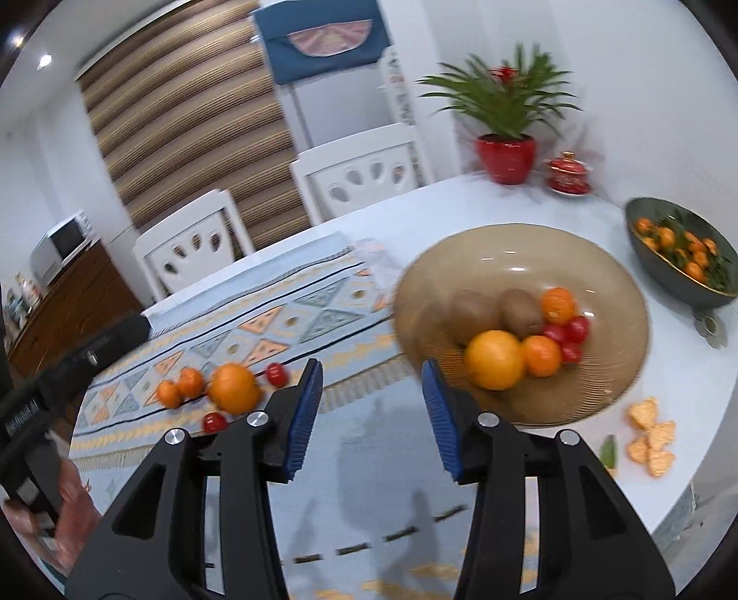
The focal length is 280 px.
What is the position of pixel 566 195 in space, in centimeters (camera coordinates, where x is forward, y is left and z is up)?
(47.7, -42.5, 21.5)

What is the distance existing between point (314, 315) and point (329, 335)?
0.153 ft

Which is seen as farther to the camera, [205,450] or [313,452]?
[313,452]

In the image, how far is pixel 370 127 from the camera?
1062 mm

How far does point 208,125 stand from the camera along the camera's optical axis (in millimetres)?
1330

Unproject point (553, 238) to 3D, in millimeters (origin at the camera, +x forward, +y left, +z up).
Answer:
(305, -237, 74)

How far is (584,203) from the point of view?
471mm

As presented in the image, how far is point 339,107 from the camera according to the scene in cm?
98.5

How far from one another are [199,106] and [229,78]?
256mm

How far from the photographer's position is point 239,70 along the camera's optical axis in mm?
1201

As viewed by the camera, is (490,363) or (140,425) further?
(140,425)

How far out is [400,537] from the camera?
0.161 m

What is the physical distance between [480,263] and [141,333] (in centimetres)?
35.6

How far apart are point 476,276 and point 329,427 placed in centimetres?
25.0

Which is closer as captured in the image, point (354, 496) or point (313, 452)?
point (354, 496)

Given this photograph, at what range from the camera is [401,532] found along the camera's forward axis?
164 mm

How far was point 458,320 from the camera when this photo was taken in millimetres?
276

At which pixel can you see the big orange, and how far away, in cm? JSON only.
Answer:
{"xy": [234, 387], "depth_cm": 27.1}
